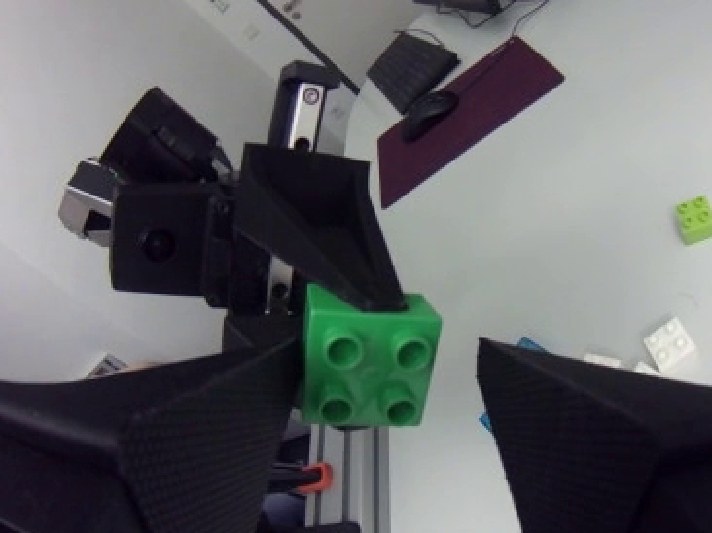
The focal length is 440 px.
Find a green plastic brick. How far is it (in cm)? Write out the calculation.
Pixel: (370, 351)
Opposite edges: (306, 353), (432, 365)
Apparent size = sqrt((432 - 306)^2 + (365 - 353)^2) = 127 px
Physical size: about 2.9 cm
Depth = focal length * physical size / apparent size = 440 * 2.9 / 127 = 10.0 cm
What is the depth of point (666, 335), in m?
0.27
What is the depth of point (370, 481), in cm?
36.5
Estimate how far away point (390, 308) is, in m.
0.10
